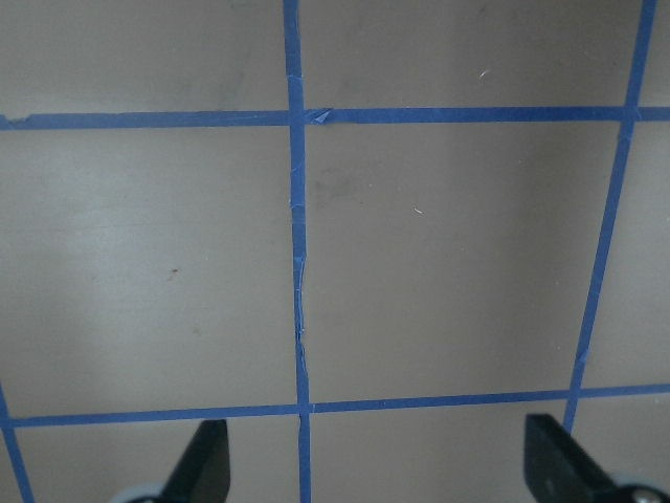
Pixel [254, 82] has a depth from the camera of 0.318 meters.
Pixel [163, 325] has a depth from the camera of 0.374 meters.
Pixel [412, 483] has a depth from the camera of 0.449 meters.
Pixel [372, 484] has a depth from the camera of 0.446 meters.
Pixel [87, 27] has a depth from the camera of 0.299 meters.
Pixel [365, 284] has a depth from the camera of 0.375 meters.
